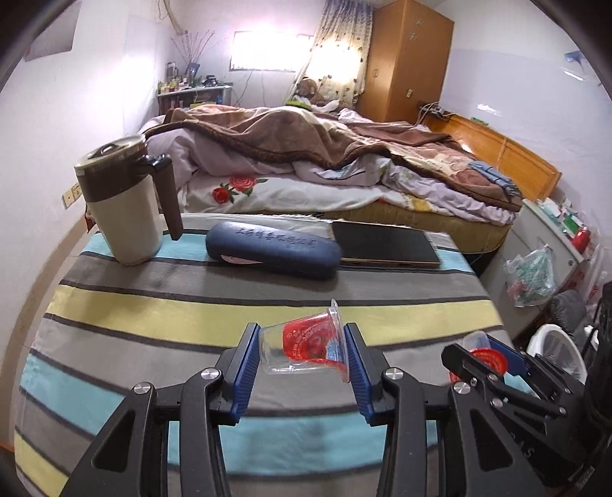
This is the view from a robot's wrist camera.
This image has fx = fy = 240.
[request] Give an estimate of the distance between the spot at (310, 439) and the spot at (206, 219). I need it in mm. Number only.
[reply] 271
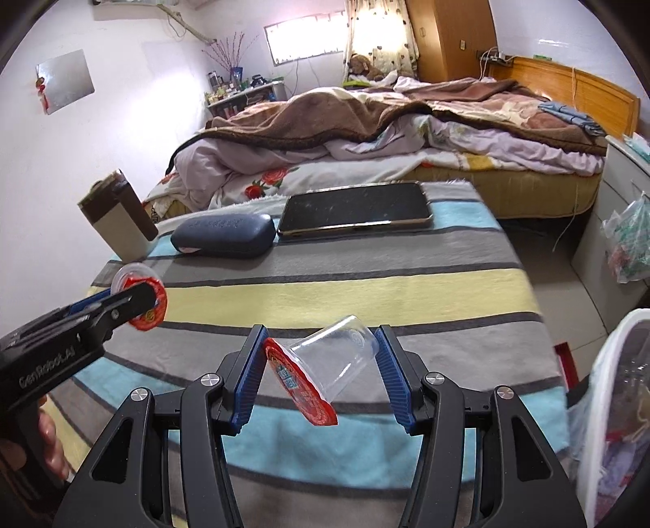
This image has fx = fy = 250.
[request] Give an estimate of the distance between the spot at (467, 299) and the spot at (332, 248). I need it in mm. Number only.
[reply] 124
